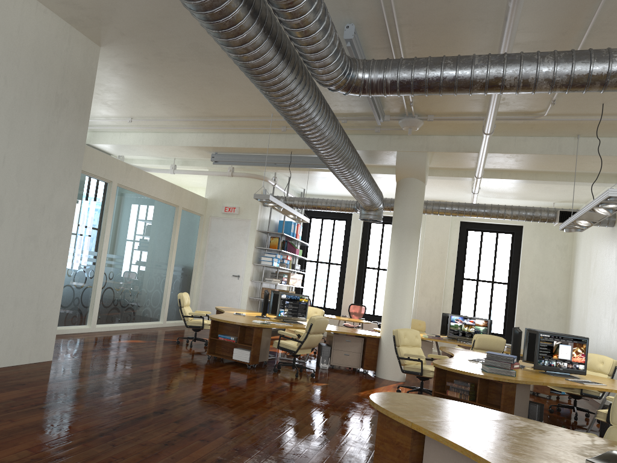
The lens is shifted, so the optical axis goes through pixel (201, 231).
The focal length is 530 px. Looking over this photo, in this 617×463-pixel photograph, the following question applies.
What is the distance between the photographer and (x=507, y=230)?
15120 mm

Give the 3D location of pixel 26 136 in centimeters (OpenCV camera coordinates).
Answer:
(-213, -115, 649)

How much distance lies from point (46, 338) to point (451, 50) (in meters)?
6.21

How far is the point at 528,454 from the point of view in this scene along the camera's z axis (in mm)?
2841

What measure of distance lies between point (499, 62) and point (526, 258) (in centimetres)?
1213

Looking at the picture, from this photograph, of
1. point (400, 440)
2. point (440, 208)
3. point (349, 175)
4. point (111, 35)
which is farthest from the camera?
point (440, 208)

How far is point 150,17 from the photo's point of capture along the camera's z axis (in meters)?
6.49

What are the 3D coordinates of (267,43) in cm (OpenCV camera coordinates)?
(55, -158, 451)

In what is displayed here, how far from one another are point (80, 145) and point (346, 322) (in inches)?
459

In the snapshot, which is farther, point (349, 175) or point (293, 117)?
point (349, 175)

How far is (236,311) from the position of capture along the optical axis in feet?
36.8

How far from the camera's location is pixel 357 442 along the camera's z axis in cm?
532

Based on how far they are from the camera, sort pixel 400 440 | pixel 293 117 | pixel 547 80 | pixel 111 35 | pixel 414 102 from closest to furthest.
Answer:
pixel 400 440 < pixel 547 80 < pixel 293 117 < pixel 111 35 < pixel 414 102

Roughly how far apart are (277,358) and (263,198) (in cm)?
325

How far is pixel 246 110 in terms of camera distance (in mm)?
9560

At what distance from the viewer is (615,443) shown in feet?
11.2

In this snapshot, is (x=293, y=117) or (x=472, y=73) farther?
(x=293, y=117)

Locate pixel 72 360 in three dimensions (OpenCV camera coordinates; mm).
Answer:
(-1813, 1806, 7501)

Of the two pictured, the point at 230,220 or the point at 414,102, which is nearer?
the point at 414,102

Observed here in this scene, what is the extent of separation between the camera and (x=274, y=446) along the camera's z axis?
4818 mm

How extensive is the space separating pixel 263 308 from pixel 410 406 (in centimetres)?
654

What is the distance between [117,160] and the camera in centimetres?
1087

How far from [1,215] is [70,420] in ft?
8.74
